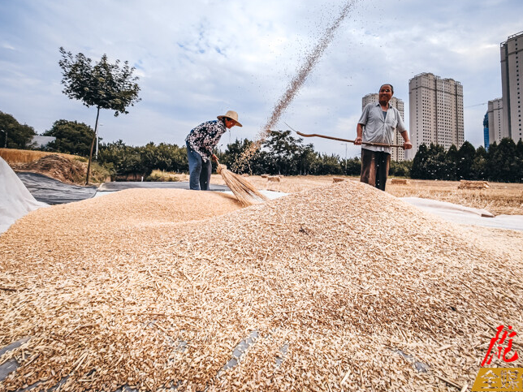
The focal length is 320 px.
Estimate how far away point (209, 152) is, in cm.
530.4
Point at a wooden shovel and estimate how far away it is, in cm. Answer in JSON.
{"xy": [349, 140], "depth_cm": 449.0}
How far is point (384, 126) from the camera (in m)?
4.470
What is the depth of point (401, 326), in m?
2.037
